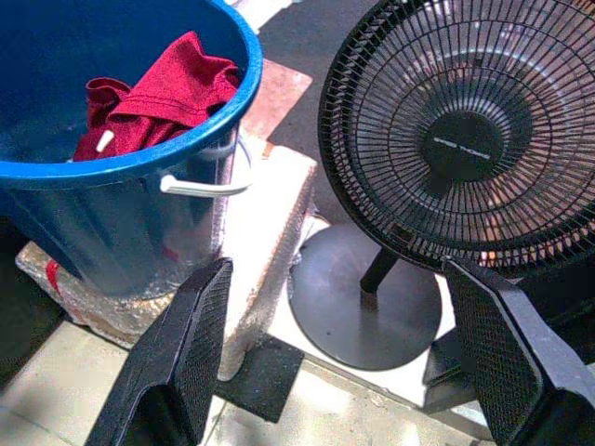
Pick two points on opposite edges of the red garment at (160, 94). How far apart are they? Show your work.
True size ≈ 17.6 cm
Opposite edges: (88, 131), (230, 60)
Apparent size = √((230 - 88)² + (131 - 60)²) = 159 px
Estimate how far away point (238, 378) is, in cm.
71.0
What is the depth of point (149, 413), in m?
0.07
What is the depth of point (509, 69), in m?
0.35
